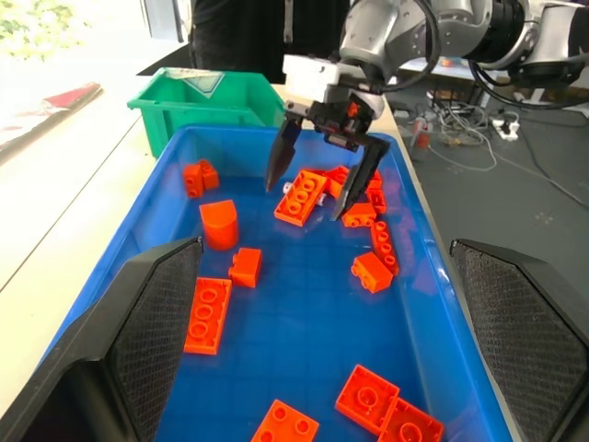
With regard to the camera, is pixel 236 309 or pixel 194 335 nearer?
pixel 194 335

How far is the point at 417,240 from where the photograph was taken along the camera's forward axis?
275 millimetres

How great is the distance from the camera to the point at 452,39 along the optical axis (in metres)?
0.302

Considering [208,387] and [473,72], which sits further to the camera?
[473,72]

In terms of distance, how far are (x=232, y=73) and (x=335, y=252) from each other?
0.312 m

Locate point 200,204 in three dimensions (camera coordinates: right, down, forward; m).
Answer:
(-0.095, -0.019, 0.370)

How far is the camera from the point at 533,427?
6.8 cm

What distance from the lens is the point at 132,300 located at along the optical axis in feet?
0.212

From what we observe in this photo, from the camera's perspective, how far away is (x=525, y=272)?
0.240 feet

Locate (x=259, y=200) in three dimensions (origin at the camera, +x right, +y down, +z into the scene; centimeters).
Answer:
(-3.5, -2.4, 37.9)

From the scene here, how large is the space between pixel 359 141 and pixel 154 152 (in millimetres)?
268

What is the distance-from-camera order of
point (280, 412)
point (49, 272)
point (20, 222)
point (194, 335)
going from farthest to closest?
point (20, 222)
point (49, 272)
point (194, 335)
point (280, 412)

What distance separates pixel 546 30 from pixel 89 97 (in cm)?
64.0

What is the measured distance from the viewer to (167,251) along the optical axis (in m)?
0.082

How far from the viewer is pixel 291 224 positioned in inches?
13.90

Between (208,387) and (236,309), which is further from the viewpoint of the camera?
(236,309)

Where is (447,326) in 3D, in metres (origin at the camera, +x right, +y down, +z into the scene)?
(0.093, 0.062, 0.216)

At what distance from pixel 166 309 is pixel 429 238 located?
0.231 meters

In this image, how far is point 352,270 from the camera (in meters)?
0.305

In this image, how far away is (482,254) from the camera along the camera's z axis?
0.087 m

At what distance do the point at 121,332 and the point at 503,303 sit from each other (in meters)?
0.076

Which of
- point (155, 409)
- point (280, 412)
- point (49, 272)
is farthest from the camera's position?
point (49, 272)

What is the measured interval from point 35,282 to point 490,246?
0.342 metres
